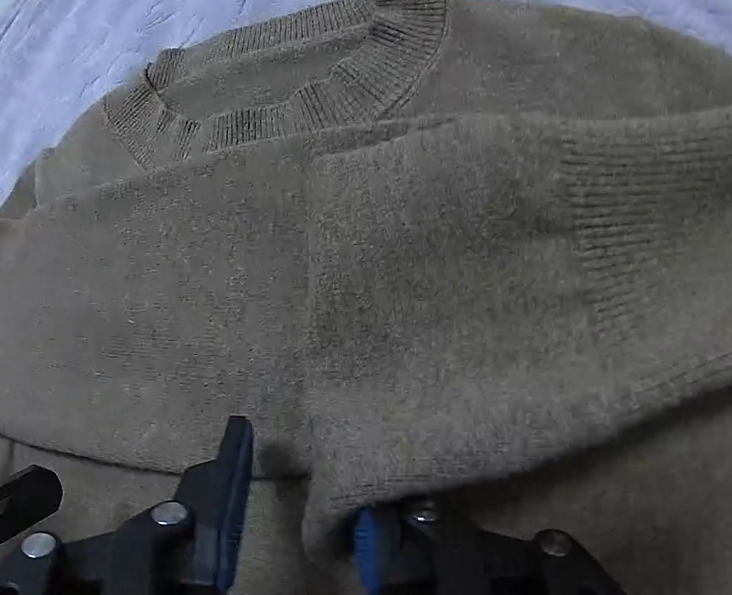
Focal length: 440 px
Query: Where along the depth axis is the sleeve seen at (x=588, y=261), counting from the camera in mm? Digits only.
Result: 102
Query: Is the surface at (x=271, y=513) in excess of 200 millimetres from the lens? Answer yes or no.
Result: No.
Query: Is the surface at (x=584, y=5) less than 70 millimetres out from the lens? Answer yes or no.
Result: No.
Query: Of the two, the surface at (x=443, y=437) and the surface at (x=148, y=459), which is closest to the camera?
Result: surface at (x=443, y=437)
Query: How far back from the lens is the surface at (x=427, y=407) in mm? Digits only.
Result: 102
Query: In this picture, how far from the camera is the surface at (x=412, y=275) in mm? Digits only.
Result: 114
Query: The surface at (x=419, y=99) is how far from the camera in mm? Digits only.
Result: 136
